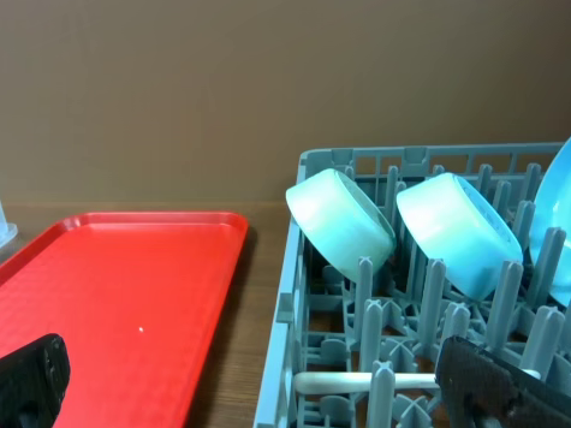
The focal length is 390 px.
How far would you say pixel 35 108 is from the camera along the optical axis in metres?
0.611

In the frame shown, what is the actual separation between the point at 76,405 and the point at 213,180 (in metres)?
0.403

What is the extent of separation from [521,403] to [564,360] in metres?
0.278

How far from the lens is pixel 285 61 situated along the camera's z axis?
54.7 centimetres

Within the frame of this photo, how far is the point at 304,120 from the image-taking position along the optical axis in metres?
0.582

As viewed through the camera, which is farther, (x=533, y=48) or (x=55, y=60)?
(x=55, y=60)

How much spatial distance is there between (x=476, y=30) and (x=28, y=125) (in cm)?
69.4

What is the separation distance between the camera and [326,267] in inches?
16.43

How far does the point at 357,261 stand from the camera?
34.4 cm

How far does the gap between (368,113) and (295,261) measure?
1.136 feet

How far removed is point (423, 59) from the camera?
53.2 cm

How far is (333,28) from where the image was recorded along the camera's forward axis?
52.4 cm

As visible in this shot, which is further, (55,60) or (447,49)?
(55,60)

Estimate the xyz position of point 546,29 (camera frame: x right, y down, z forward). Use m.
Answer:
(0.322, -0.229, 0.505)

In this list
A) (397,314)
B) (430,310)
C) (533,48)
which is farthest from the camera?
(533,48)

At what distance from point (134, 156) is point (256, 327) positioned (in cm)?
39.8

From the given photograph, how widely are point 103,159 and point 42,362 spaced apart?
0.628 metres

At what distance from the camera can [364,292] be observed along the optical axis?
1.044 feet

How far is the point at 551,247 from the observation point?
1.106 feet

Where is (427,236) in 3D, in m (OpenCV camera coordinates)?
(0.115, 0.018, 0.327)

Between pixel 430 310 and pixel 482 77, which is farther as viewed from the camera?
pixel 482 77

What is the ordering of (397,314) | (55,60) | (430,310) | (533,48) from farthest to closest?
(55,60)
(533,48)
(397,314)
(430,310)

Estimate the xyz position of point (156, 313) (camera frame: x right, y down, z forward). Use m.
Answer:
(-0.133, 0.102, 0.393)
